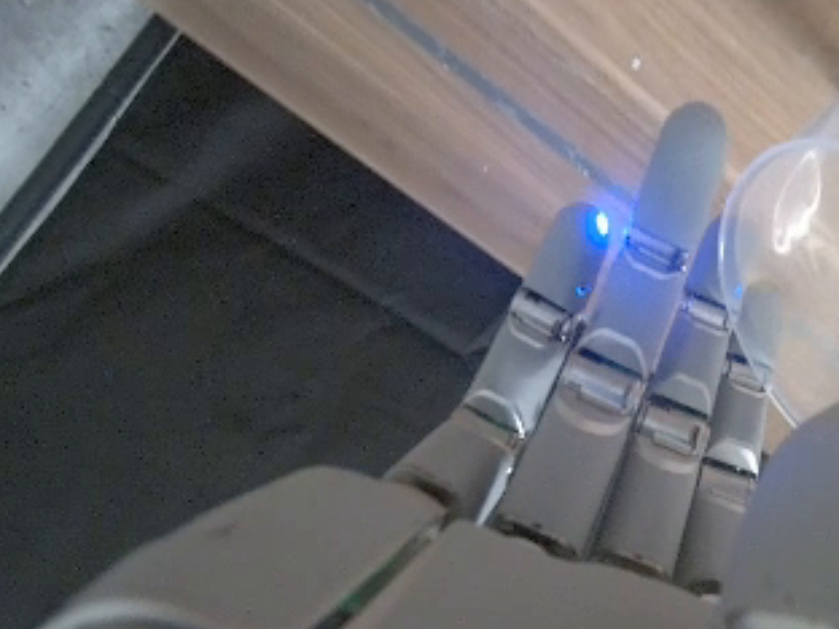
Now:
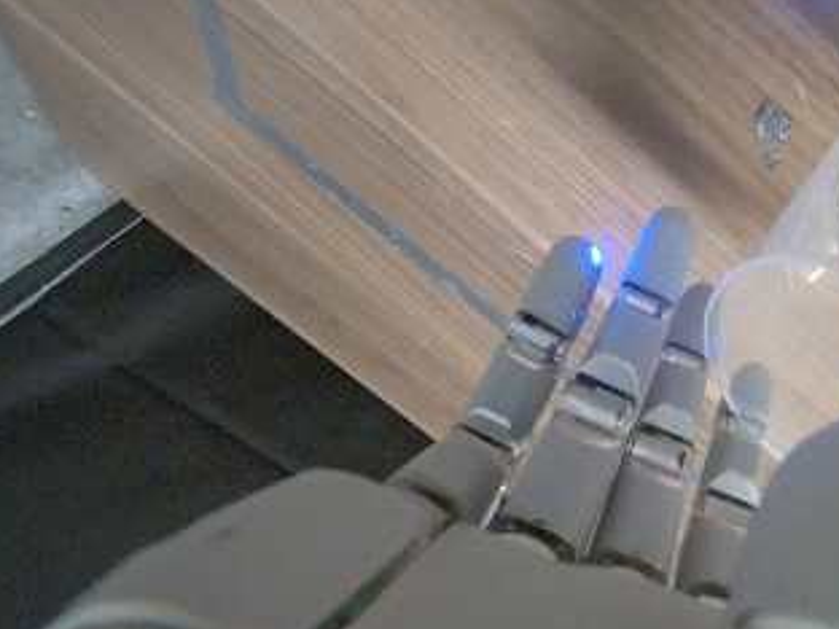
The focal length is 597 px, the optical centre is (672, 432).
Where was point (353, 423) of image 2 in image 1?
[421, 246]
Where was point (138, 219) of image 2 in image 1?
[177, 34]
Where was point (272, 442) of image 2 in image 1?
[349, 268]
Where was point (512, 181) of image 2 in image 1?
out of view
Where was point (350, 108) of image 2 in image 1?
out of view
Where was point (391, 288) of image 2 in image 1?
[444, 111]
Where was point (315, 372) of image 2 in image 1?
[379, 195]
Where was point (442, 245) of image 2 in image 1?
[494, 64]
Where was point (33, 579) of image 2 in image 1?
[180, 404]
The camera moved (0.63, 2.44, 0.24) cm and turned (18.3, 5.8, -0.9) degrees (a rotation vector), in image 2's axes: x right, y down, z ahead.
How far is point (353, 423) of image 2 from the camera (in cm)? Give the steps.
Match in image 1: (421, 246)
Lens distortion: small, but non-square pixels can throw off triangulation
Depth ≈ 57.2 cm
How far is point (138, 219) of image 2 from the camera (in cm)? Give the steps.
Match in image 1: (177, 34)
Lens distortion: small, but non-square pixels can throw off triangulation
Depth ≈ 55.2 cm
